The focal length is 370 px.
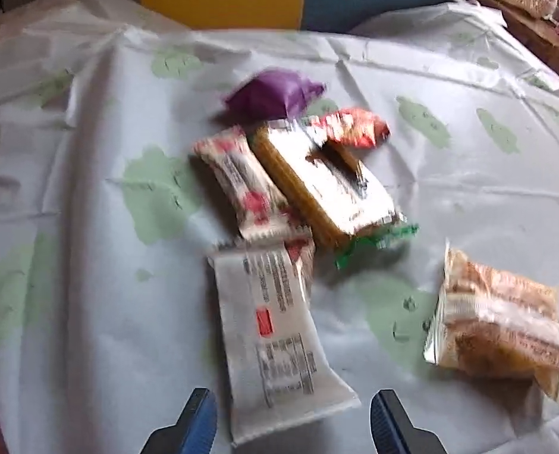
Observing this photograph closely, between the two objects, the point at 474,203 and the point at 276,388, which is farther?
the point at 474,203

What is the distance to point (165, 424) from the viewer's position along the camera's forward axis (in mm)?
128

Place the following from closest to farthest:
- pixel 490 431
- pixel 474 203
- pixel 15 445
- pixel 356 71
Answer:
1. pixel 15 445
2. pixel 490 431
3. pixel 474 203
4. pixel 356 71

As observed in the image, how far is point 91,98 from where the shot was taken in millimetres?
254

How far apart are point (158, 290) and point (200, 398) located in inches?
3.00

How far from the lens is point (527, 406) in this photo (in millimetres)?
147

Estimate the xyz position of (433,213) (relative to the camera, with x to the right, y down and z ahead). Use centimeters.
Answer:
(10.0, -1.2, 22.6)

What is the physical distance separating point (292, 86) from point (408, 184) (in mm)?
105

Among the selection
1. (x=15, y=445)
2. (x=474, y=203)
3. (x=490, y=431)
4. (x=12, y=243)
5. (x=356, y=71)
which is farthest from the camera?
(x=356, y=71)

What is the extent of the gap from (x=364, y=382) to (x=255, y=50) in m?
0.31

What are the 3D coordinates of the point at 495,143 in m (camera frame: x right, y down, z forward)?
(0.203, -0.090, 0.303)

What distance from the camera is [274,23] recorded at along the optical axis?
807 mm

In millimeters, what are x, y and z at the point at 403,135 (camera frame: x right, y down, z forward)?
(97, -76, 276)

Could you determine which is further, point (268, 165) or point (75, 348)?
point (268, 165)

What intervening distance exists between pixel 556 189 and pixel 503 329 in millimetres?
222

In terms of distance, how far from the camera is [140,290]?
0.16m

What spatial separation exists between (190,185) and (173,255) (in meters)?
0.05

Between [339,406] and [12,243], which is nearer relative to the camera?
[339,406]

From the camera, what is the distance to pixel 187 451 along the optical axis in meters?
0.08

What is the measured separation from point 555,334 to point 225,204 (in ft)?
0.65

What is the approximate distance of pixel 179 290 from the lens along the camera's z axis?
167 millimetres

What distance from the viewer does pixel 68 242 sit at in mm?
183

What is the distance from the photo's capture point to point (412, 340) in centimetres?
16.6
